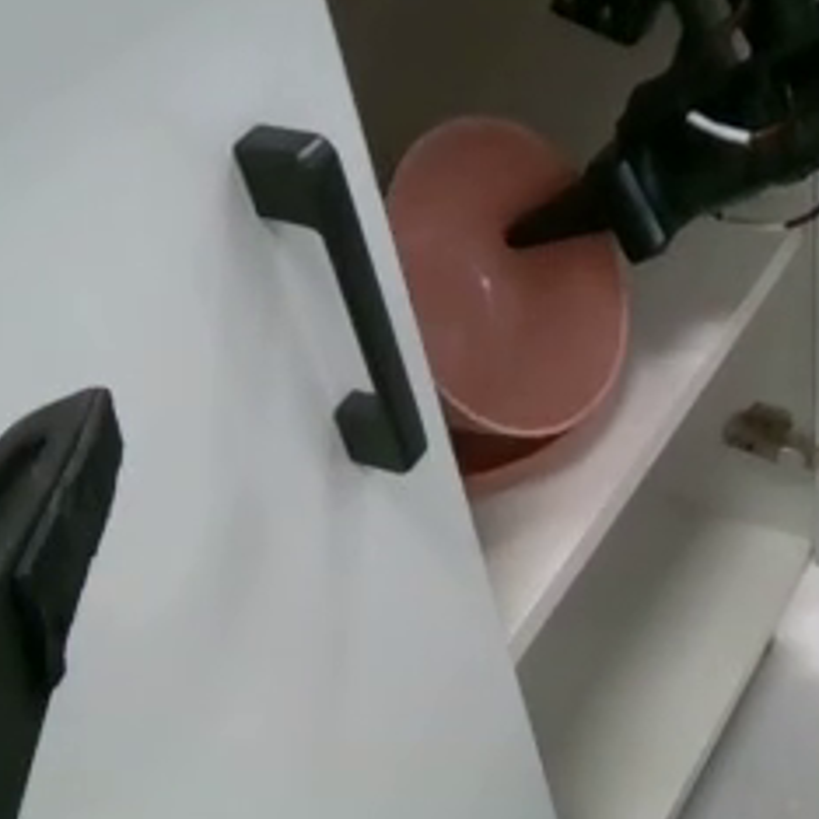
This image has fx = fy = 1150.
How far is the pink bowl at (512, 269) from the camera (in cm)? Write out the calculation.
Actual span ≈ 15.1 cm
Edge pixels: (470, 115), (558, 432)
Span in the image = √((558 - 470)² + (432 - 115)²) = 329 px
Distance from the camera = focal length × actual span / span in the image = 1150 × 15.1 / 329 = 52.8 cm
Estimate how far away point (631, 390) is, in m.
0.577
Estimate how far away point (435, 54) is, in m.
0.716
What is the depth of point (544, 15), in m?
0.662
